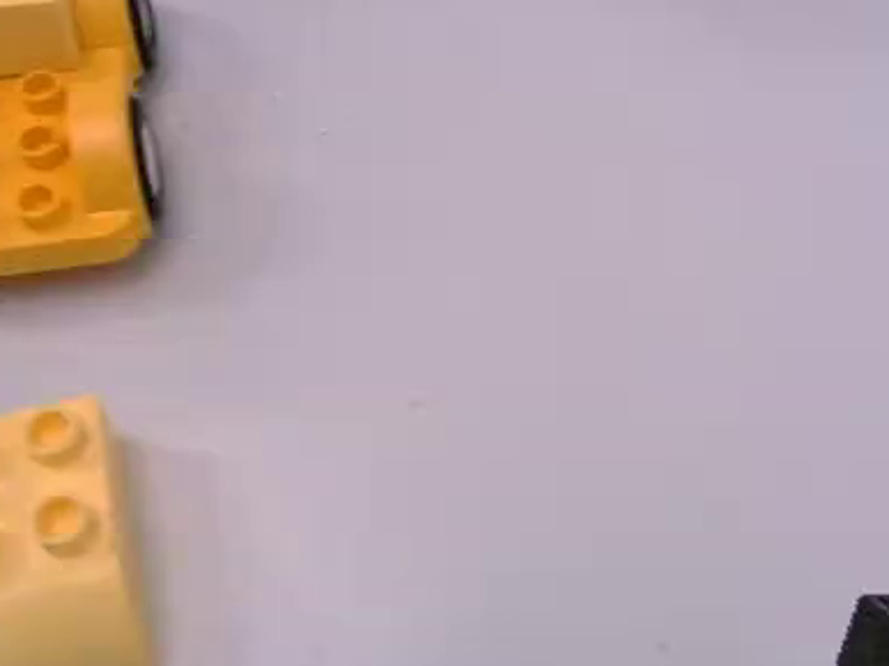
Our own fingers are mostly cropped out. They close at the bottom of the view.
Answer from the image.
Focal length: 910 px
Is the block within a radius of 10 cm around the gripper fingertips?
Yes
